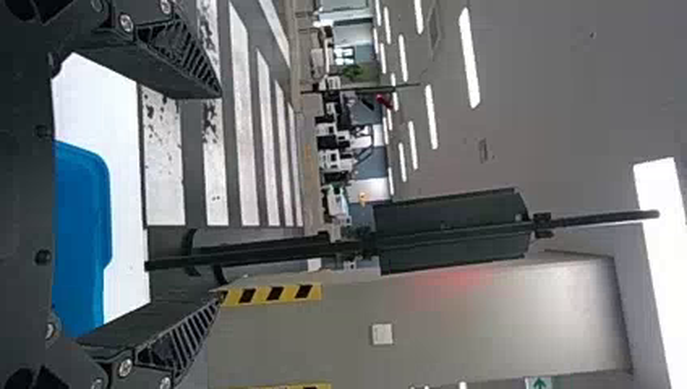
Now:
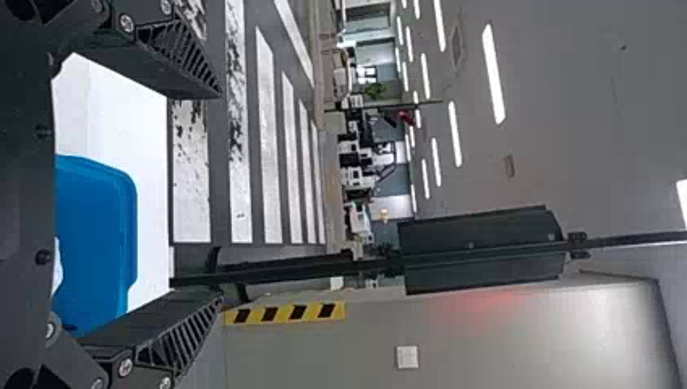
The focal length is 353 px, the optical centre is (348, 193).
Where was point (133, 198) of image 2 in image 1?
[105, 180]
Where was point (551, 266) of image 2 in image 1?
[517, 245]
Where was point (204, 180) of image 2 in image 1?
[177, 162]
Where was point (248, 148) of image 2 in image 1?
[223, 129]
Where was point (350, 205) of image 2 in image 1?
[328, 187]
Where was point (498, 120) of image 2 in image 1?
[473, 104]
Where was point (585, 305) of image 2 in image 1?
[548, 282]
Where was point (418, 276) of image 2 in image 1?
[394, 256]
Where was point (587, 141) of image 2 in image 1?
[555, 126]
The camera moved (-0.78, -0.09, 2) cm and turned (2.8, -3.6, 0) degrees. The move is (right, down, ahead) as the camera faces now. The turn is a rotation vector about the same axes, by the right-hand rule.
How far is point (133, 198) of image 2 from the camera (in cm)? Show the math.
Match in image 1: (105, 180)
Lens distortion: small
With the camera's turn undone = (105, 180) rotated by (-2.8, 3.6, 0) degrees = (137, 197)
Disparity in x = 137 − 133 = 4 px, too small to triangulate
Depth by eye ≈ 39.2 cm
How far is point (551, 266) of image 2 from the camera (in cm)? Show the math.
Match in image 1: (517, 245)
Lens distortion: small
With the camera's turn undone = (517, 245) rotated by (-2.8, 3.6, 0) degrees = (547, 265)
Disparity in x = 547 − 551 = -4 px, too small to triangulate
Depth by eye ≈ 162.1 cm
